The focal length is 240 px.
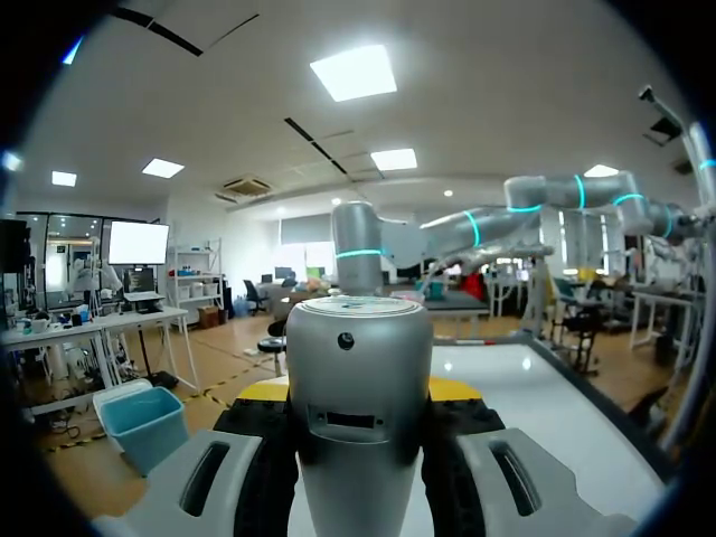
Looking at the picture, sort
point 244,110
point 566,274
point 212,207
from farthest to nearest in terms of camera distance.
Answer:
point 212,207, point 566,274, point 244,110

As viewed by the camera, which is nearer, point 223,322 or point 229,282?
point 223,322

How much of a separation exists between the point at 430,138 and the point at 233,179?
10.239 feet

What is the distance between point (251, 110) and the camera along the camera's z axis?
1.71 m

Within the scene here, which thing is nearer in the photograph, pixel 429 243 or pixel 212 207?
pixel 429 243

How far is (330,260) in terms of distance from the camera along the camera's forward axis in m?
5.21

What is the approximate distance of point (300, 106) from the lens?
1.82 m

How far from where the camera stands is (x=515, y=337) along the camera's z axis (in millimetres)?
745

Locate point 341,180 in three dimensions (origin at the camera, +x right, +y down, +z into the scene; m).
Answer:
(-0.393, -1.724, 4.000)

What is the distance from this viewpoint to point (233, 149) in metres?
2.38

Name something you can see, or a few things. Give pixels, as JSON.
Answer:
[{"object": "probe", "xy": [359, 336]}]

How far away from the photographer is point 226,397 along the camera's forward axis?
1.54 metres

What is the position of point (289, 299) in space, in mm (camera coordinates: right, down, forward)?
(-750, 227, 2304)

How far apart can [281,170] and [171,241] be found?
2.60 meters

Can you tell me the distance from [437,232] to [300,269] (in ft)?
16.76

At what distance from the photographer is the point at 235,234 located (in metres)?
4.94

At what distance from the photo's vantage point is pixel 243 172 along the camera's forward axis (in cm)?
315.6

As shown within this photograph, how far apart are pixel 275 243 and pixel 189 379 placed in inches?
184.73
